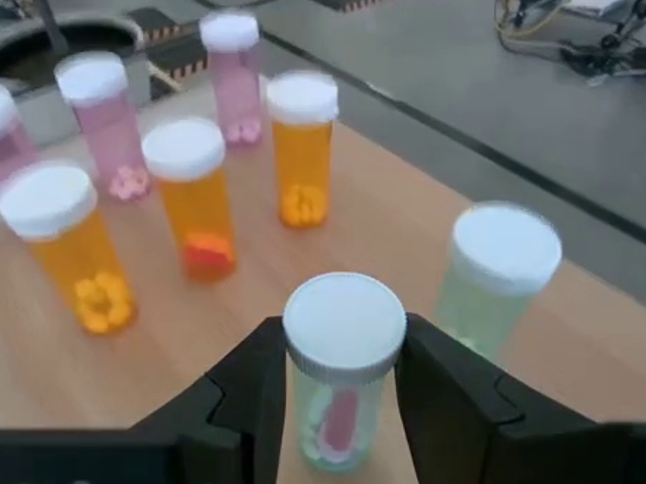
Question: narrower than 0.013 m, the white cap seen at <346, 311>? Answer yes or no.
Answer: No.

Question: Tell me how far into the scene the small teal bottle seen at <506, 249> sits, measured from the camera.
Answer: 11.8 cm.

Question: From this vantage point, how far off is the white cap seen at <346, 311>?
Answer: 10.2 cm.

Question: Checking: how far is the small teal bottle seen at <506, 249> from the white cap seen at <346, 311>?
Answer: 4.7 cm.

